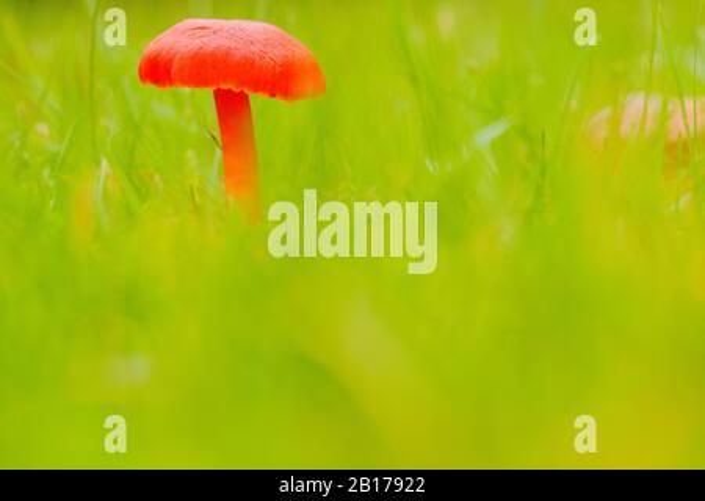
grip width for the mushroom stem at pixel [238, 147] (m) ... 0.006
